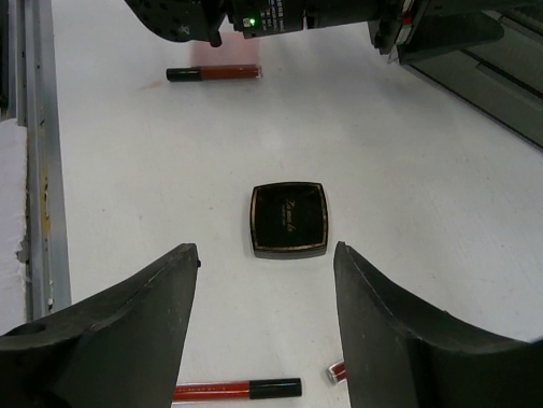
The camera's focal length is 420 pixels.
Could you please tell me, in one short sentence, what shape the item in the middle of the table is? It is roughly square with rounded corners.
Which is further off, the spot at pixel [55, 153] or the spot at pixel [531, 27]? The spot at pixel [55, 153]
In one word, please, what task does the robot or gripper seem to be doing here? Grasping
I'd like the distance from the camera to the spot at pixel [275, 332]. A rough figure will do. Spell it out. Thirteen inches
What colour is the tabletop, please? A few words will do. White or pale grey.
